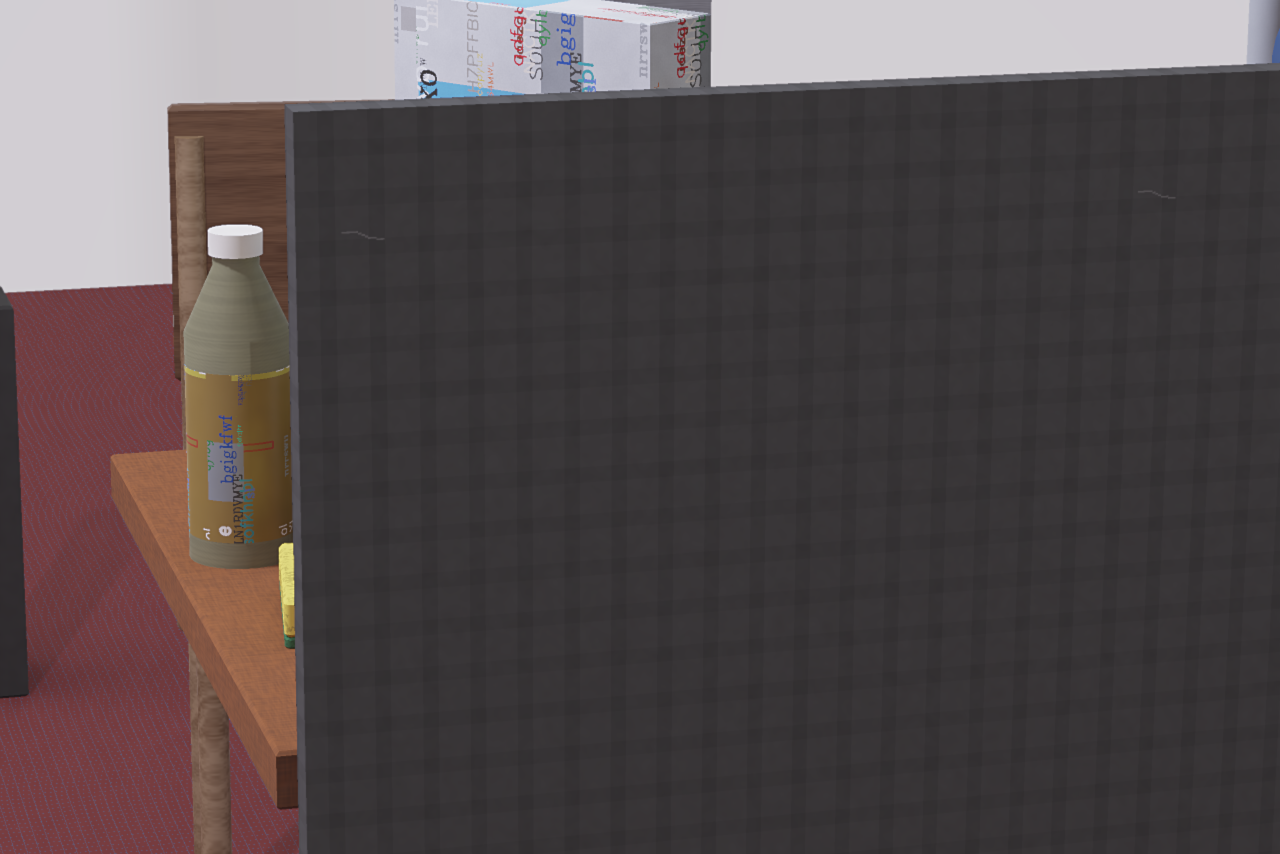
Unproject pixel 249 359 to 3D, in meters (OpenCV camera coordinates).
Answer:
(-0.215, -0.037, 1.998)

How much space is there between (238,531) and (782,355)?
19.86 inches

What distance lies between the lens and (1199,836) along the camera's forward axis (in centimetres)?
173.7

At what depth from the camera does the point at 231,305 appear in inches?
78.65

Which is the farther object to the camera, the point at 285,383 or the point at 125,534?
the point at 125,534

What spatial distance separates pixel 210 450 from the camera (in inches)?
79.26

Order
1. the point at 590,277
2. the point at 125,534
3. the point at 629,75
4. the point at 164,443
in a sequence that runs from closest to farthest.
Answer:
1. the point at 590,277
2. the point at 629,75
3. the point at 125,534
4. the point at 164,443

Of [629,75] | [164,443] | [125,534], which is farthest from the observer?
[164,443]

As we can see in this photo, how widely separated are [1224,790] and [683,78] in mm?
501

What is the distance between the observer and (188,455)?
203.0 centimetres

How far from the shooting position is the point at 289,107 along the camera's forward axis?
5.049ft

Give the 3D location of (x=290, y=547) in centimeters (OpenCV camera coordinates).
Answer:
(-19.0, 6.6, 197.7)

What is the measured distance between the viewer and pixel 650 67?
76.52 inches

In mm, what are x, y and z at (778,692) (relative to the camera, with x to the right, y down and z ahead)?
(63, 121, 1657)

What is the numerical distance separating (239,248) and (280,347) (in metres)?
0.060

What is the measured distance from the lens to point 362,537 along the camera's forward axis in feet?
5.194

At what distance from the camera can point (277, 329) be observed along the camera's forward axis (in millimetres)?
2008

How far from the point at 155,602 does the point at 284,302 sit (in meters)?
1.293

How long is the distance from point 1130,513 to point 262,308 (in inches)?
21.68

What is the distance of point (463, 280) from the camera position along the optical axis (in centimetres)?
156.7

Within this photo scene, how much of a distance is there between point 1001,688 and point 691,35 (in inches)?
17.97

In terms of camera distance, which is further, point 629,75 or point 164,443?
point 164,443

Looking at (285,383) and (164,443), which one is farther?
(164,443)
